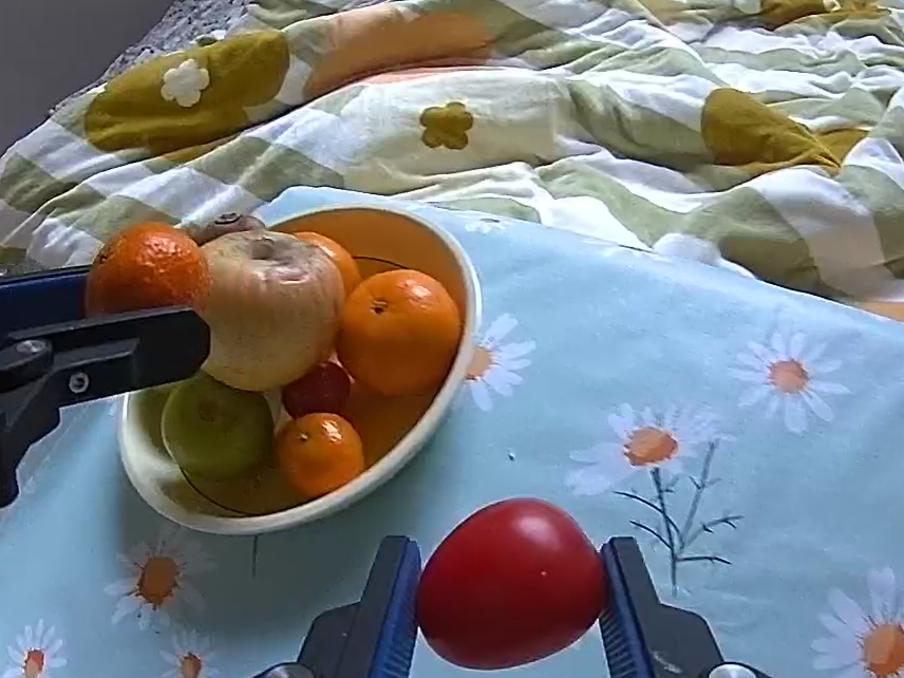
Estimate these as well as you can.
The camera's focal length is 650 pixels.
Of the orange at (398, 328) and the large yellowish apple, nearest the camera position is the large yellowish apple.
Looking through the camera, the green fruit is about 26.5 cm away.
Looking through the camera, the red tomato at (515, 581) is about 10.4 cm away.
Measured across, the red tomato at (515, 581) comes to 3.4 cm.
